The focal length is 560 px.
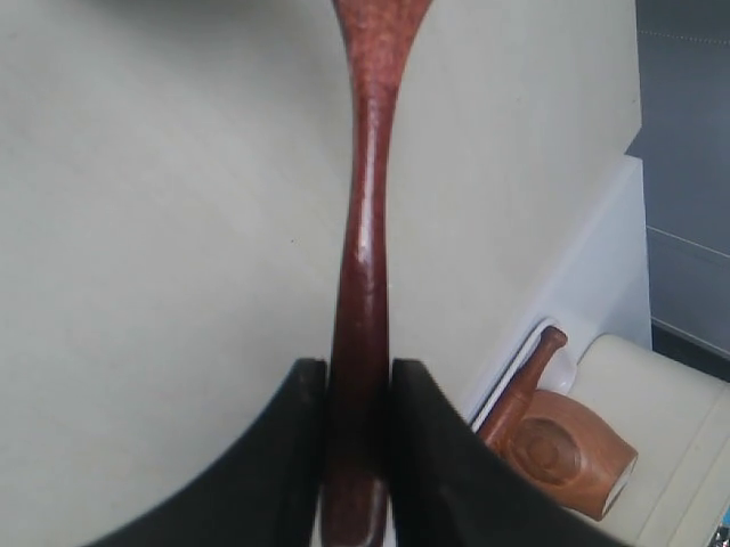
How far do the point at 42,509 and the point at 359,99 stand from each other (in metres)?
0.226

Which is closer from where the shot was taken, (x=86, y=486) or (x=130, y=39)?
(x=130, y=39)

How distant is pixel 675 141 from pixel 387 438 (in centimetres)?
109.0

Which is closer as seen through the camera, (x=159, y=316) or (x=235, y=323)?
(x=159, y=316)

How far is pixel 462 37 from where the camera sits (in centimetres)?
31.4

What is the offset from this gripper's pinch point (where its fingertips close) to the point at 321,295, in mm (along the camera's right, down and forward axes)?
(-23, -7, 192)

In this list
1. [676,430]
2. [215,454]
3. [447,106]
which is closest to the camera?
[215,454]

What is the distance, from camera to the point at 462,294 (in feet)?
1.411

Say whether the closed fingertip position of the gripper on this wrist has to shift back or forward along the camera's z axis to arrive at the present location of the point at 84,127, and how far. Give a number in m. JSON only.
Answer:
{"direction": "forward", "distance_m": 0.071}

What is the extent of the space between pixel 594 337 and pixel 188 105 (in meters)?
0.613

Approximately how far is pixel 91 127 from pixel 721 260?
1400 millimetres

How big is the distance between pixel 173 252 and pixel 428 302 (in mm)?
210

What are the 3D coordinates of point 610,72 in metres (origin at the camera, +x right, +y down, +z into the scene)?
(0.203, -0.147, 0.466)

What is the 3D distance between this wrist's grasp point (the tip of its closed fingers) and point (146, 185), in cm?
13.7

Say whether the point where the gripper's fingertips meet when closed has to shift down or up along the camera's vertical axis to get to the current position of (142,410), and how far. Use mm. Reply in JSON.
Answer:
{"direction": "down", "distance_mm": 40}

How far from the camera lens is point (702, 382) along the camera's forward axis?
610mm

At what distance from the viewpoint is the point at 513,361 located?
51.3 cm

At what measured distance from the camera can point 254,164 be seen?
0.809ft

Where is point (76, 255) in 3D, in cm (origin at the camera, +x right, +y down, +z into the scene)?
(-10.4, 0.2, 20.6)

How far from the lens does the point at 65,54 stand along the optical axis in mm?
179

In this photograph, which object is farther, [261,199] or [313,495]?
[261,199]

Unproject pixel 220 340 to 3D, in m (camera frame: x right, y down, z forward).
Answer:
(-0.069, 0.043, 0.271)

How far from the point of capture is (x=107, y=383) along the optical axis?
0.771 feet

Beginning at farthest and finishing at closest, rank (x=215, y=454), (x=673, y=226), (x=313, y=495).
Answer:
(x=673, y=226)
(x=215, y=454)
(x=313, y=495)

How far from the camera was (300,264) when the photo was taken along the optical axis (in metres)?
0.291

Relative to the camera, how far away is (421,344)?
41.4cm

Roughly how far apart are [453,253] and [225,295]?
0.614 ft
